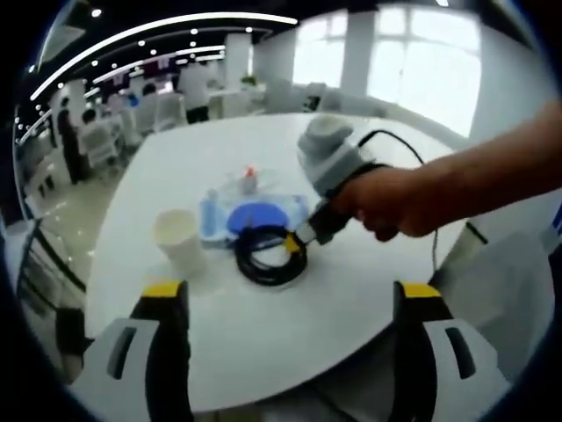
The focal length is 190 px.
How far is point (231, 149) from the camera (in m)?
0.603
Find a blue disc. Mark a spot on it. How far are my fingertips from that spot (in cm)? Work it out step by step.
Where the fingertips would meet: pixel (284, 278), depth ≈ 12.4 cm
Blue disc: pixel (252, 214), depth ≈ 33.8 cm
Ahead = object depth - fingertip depth = 33.8 - 12.4 = 21.4 cm
Right of the fingertips ≈ -6.3 cm
Down from the fingertips ≈ -3.5 cm
Total distance = √(ahead² + right² + down²) = √(21.4² + (-6.3)² + (-3.5)²) = 22.6 cm
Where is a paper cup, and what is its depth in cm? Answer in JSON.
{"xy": [174, 230], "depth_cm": 21.1}
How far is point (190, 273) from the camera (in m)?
0.241
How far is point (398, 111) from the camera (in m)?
2.032
